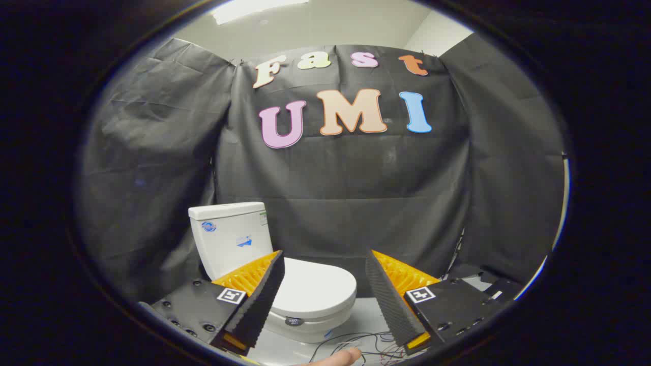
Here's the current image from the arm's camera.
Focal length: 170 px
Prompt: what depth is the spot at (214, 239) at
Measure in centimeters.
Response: 46.7 cm

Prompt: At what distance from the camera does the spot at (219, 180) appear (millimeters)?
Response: 856 mm

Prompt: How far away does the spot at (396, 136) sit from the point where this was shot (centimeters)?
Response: 78.8 cm

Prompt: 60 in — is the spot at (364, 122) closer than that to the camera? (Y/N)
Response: Y

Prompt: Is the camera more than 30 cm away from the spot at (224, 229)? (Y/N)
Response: Y

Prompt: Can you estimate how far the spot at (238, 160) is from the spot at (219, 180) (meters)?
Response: 0.186 m

